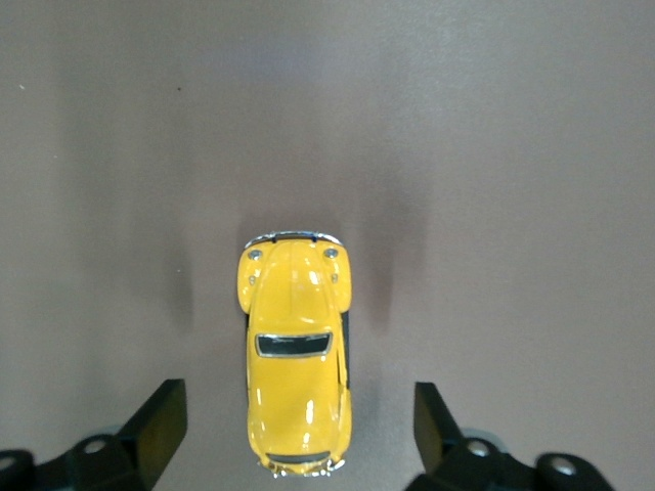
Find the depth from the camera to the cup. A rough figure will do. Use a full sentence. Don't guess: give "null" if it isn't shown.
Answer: null
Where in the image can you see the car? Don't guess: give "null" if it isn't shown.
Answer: 295,349
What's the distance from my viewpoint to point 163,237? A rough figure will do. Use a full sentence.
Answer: Along the camera's viewing axis, point 163,237 is 17 centimeters out.
